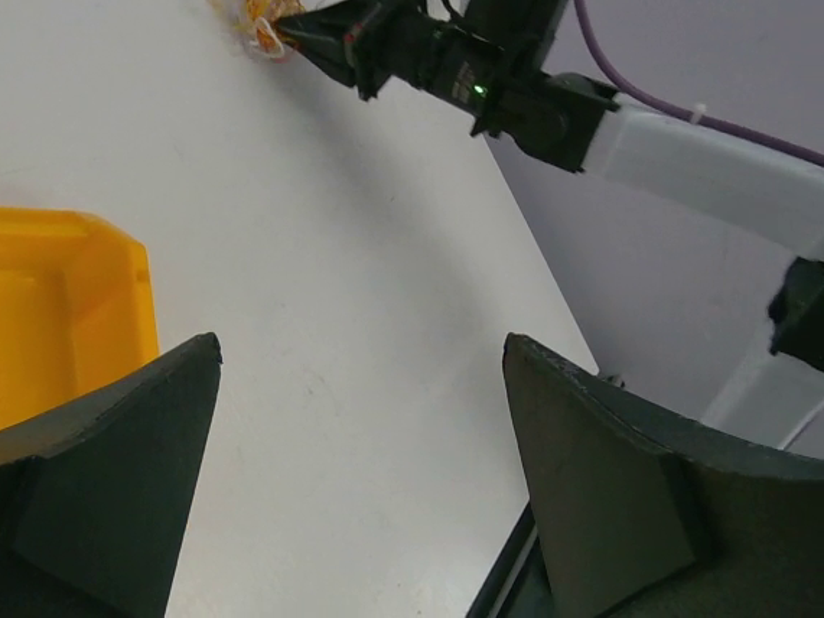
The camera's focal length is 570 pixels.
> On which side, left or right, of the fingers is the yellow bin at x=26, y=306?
left
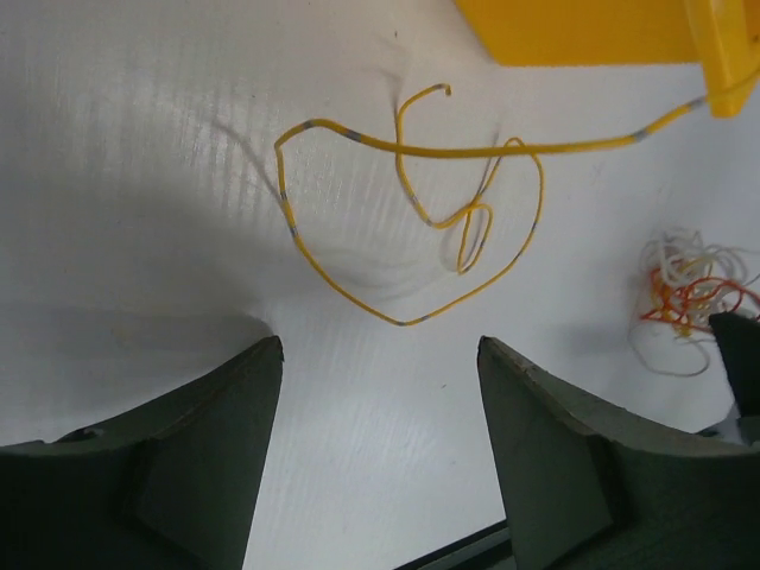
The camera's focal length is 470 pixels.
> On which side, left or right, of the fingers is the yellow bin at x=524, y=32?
right
